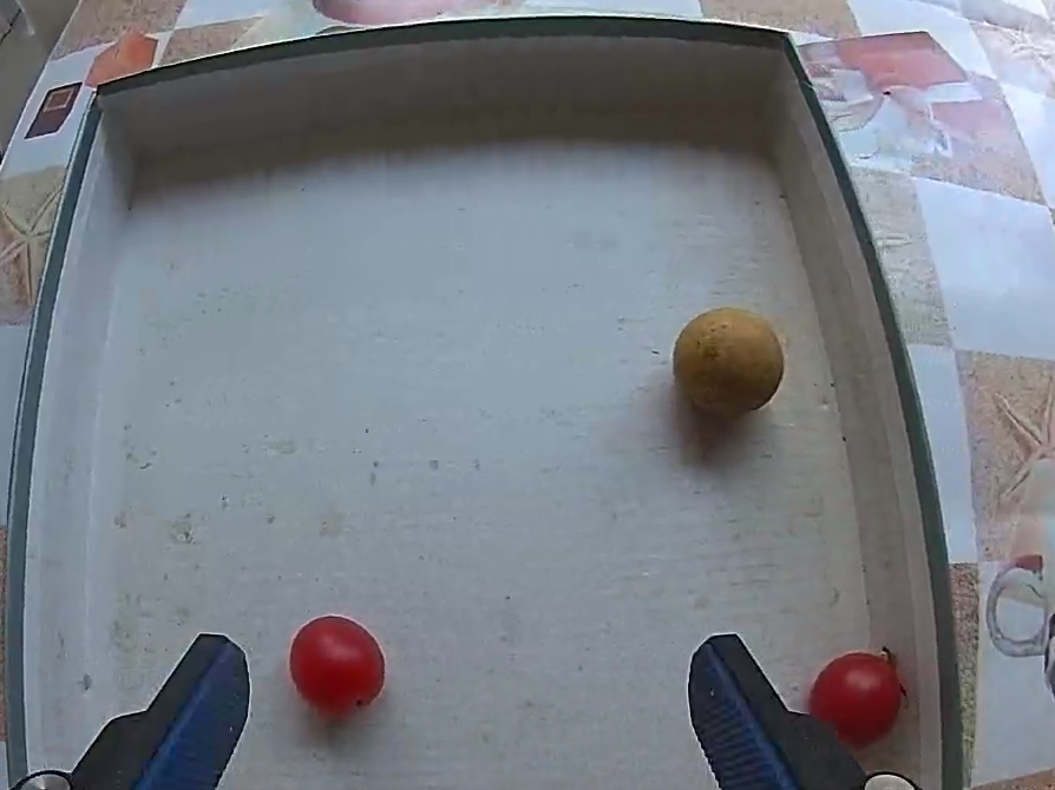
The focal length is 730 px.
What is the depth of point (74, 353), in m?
0.178
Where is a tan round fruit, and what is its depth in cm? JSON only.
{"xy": [729, 363], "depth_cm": 15.8}
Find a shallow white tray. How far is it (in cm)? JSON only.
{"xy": [438, 37], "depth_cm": 18.2}
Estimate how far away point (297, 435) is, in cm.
18.2
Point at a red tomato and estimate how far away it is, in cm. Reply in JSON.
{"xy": [338, 664], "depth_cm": 14.9}
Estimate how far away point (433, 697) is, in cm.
16.3
